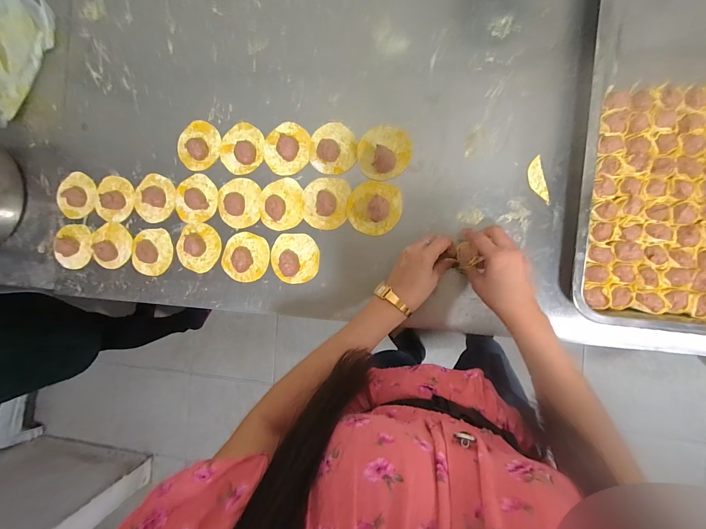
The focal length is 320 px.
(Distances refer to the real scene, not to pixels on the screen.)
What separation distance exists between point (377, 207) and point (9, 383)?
112.3cm

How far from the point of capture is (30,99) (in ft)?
1.892

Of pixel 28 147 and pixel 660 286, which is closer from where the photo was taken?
pixel 660 286

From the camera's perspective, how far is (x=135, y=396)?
4.548 feet

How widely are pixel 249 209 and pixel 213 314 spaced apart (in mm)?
943

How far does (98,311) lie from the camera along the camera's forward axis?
1043mm

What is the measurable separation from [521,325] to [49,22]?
0.911 m

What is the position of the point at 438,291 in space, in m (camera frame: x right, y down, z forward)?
(0.131, 0.041, 0.485)

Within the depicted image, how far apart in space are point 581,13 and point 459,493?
0.616 metres

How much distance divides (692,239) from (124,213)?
84.6 cm

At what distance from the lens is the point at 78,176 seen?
57.1 cm

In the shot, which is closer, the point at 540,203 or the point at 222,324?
the point at 540,203

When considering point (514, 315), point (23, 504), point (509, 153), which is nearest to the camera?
point (514, 315)

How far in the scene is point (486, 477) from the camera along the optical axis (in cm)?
20.6

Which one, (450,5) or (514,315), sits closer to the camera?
(514,315)

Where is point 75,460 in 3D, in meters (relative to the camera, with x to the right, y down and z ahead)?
(-1.183, 0.835, 1.355)

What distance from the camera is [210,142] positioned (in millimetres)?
542

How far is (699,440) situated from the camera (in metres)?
1.059

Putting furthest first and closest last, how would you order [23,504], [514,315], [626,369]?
[23,504], [626,369], [514,315]

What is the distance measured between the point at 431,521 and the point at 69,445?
1.862m

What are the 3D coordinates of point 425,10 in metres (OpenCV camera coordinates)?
(0.110, -0.384, 0.479)

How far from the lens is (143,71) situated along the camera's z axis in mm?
564

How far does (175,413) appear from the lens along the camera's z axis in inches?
54.50
